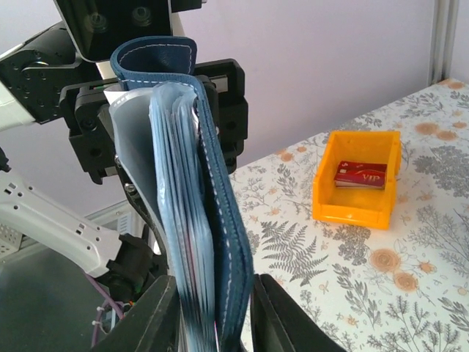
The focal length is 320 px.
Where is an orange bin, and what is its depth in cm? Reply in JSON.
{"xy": [331, 197], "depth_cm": 59.9}
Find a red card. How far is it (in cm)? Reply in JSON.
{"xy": [363, 175], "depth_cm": 58.7}
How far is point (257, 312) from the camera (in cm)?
8.0
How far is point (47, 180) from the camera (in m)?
0.74
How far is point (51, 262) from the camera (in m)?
0.76
